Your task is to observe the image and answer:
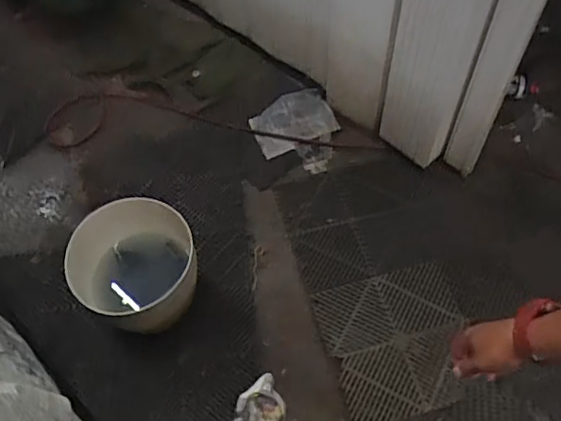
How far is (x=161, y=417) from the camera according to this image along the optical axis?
5.080 ft

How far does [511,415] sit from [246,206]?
0.96 m

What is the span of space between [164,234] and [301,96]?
767 mm

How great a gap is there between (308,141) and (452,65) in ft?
1.88

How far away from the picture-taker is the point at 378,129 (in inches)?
69.26

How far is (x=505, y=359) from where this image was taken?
0.71 meters

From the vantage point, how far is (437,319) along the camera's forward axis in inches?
62.20

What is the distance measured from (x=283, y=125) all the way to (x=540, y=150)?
845 mm

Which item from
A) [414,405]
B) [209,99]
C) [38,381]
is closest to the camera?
[38,381]

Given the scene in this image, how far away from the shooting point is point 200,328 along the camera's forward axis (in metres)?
1.60

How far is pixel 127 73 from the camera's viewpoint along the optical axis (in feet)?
6.47

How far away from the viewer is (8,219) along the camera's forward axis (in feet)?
5.79

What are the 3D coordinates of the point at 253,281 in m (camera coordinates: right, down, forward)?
(-0.080, 0.212, 1.668)

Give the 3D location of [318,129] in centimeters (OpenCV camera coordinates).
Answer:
(13.1, -27.7, 192.2)

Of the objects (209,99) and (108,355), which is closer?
(108,355)

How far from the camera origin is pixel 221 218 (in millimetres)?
1783

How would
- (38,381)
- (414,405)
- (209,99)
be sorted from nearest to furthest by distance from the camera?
1. (38,381)
2. (414,405)
3. (209,99)

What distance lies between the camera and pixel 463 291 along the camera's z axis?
1.65 metres

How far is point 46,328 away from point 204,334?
44.1cm

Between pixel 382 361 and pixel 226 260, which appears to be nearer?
pixel 382 361

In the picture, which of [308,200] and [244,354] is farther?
[308,200]

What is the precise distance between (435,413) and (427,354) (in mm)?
158

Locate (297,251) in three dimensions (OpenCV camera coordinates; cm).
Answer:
(5.1, 12.6, 171.6)
